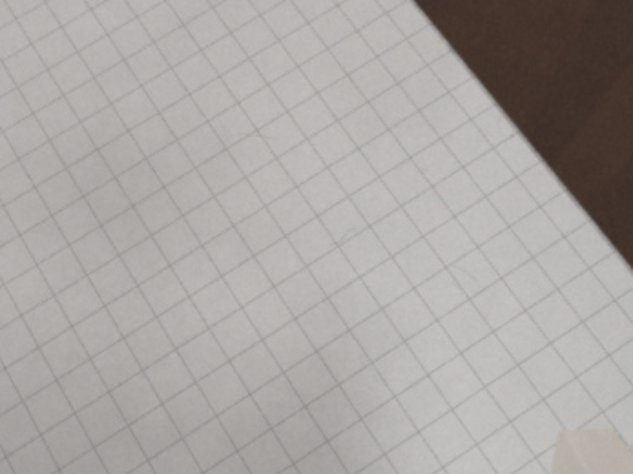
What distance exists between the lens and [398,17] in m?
0.255

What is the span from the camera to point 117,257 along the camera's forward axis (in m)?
0.233

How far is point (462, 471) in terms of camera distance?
0.216 m

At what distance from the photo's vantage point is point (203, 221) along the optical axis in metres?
0.236

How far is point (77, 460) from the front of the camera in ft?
0.710

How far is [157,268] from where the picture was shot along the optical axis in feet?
0.760
